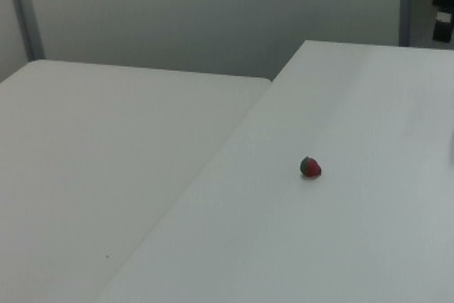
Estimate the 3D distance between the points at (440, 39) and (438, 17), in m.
0.026
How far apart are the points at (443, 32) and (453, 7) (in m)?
0.040
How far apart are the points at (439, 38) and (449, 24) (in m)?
0.020
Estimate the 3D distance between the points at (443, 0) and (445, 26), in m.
0.037
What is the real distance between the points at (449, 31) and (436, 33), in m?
0.015
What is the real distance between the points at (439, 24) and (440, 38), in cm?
1.7
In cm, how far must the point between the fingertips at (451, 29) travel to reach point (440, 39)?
4.9
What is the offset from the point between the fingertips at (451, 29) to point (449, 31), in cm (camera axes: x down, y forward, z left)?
1.5, -4.8, 1.4
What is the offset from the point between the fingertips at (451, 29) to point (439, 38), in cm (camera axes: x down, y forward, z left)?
2.2, -4.3, 2.5
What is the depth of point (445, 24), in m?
0.995
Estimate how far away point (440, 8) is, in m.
0.979
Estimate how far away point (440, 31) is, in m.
1.003
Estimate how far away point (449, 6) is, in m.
0.966
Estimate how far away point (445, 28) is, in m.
0.998
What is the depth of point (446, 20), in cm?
99.2
